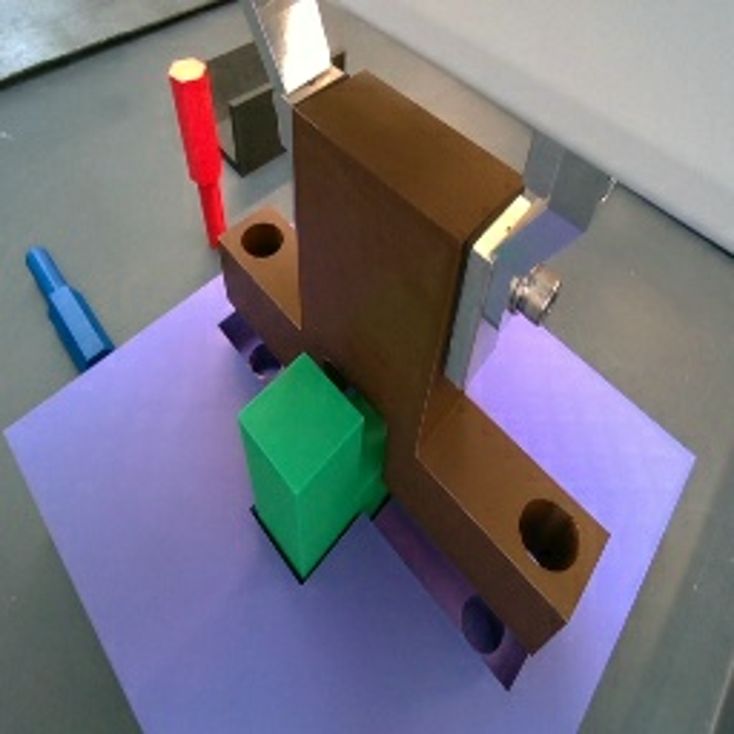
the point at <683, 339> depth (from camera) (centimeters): 32.6
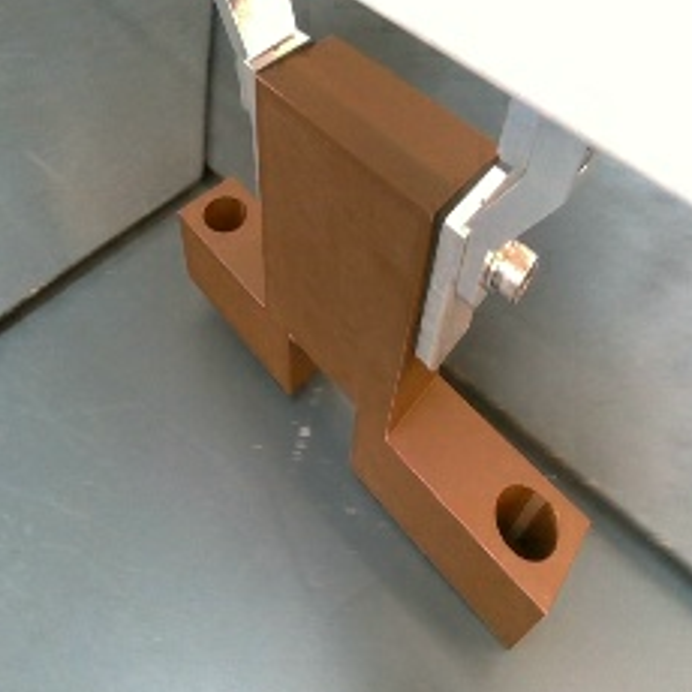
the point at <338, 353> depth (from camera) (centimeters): 16.6
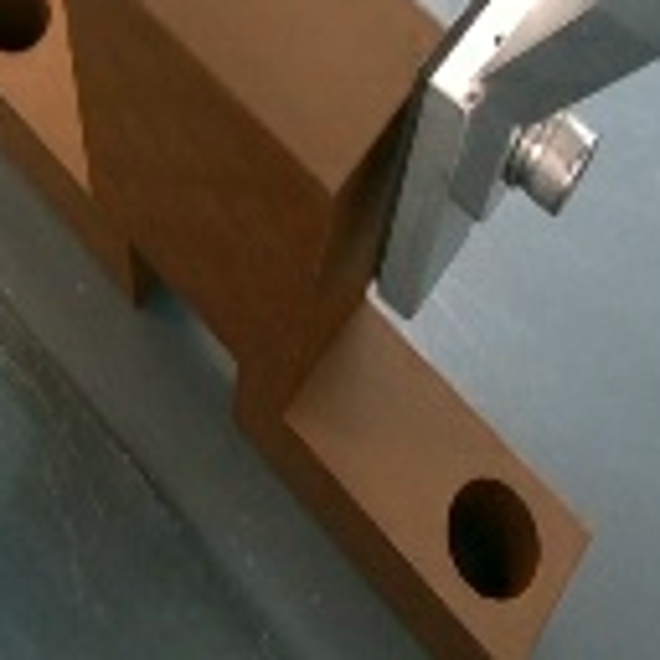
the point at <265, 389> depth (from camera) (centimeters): 17.7
